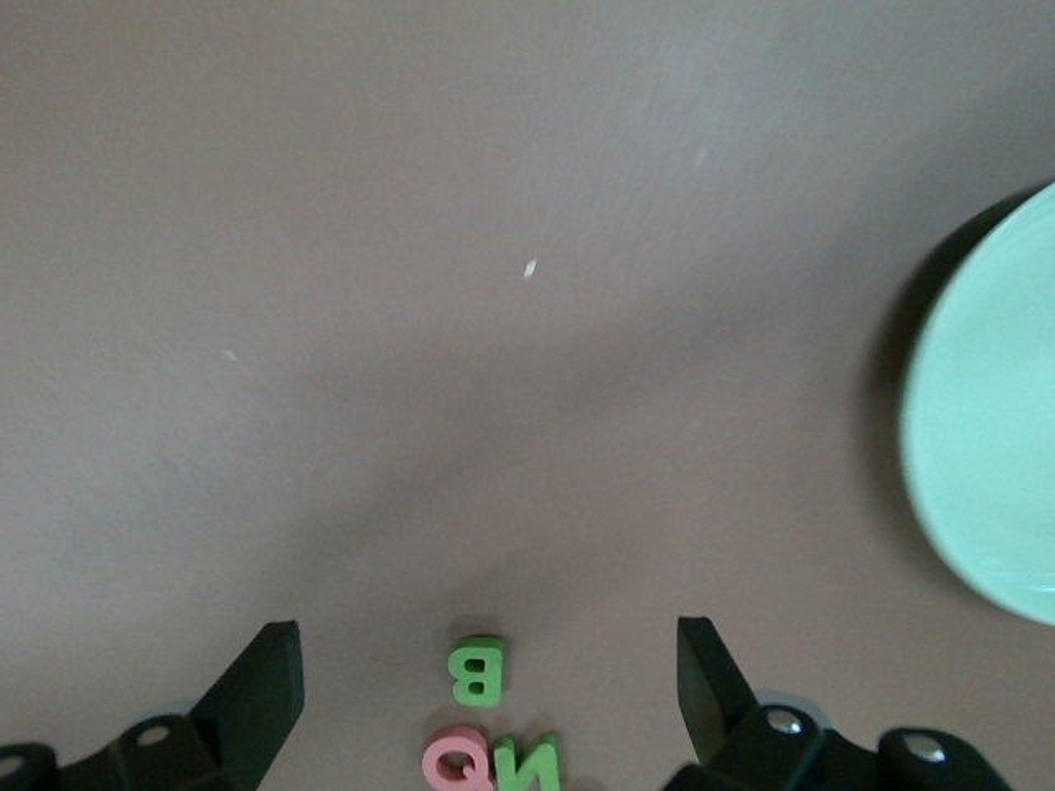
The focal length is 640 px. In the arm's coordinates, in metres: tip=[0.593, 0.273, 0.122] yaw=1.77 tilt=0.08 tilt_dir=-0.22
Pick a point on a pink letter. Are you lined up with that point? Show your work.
Pink letter: pixel (464, 740)
Going straight down, the gripper lands at: (512, 480)
Gap right in the image ≈ -0.025 m
Gap up in the image ≈ -0.128 m
Image right, in the arm's axes = (cos(yaw), sin(yaw)) = (cos(1.77), sin(1.77)) = (-0.198, 0.980)
Image up, in the arm's axes = (-sin(yaw), cos(yaw)) = (-0.980, -0.198)
Move = gap right × image right + gap up × image up = -0.025 × (-0.198, 0.980) + (-0.128) × (-0.980, -0.198) = (0.130, 0.001) m
New position = tip + move = (0.593, 0.273) + (0.130, 0.001) = (0.723, 0.274) m
Distance to move = √(0.130² + 0.001²) = 0.130 m
Lined up (within 0.02 m)? 0.130 ≥ 0.02, so no
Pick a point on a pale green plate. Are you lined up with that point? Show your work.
Pale green plate: pixel (979, 383)
Going straight down, the gripper lands at: (512, 480)
Gap right in the image ≈ 0.202 m
Gap up in the image ≈ 0.043 m
Image right, in the arm's axes = (cos(yaw), sin(yaw)) = (cos(1.77), sin(1.77)) = (-0.198, 0.980)
Image up, in the arm's axes = (-sin(yaw), cos(yaw)) = (-0.980, -0.198)
Move = gap right × image right + gap up × image up = 0.202 × (-0.198, 0.980) + 0.043 × (-0.980, -0.198) = (-0.082, 0.189) m
New position = tip + move = (0.593, 0.273) + (-0.082, 0.189) = (0.511, 0.462) m
Distance to move = √((-0.082)² + 0.189²) = 0.206 m
Lined up (within 0.02 m)? 0.206 ≥ 0.02, so no
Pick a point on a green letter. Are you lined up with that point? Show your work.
Green letter: pixel (473, 663)
Going straight down, the gripper lands at: (512, 480)
Gap right in the image ≈ -0.020 m
Gap up in the image ≈ -0.090 m
Image right, in the arm's axes = (cos(yaw), sin(yaw)) = (cos(1.77), sin(1.77)) = (-0.198, 0.980)
Image up, in the arm's axes = (-sin(yaw), cos(yaw)) = (-0.980, -0.198)
Move = gap right × image right + gap up × image up = -0.020 × (-0.198, 0.980) + (-0.090) × (-0.980, -0.198) = (0.092, -0.002) m
New position = tip + move = (0.593, 0.273) + (0.092, -0.002) = (0.685, 0.271) m
Distance to move = √(0.092² + (-0.002)²) = 0.092 m
Lined up (within 0.02 m)? 0.092 ≥ 0.02, so no
